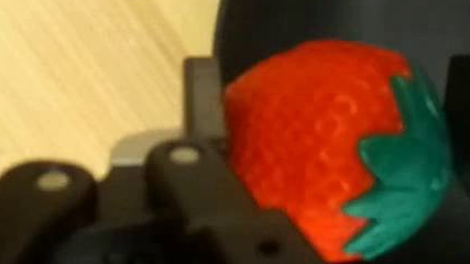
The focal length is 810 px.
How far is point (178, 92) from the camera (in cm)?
24.7
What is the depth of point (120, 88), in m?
0.249
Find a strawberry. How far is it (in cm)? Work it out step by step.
Position in the image: (336, 124)
Edges: (278, 54), (411, 234)
Apparent size = sqrt((411 - 278)^2 + (234 - 54)^2) = 224 px
Real size ≈ 4.2 cm
Depth = focal length * real size / apparent size = 810 * 4.2 / 224 = 15.2 cm
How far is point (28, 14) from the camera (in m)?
0.248
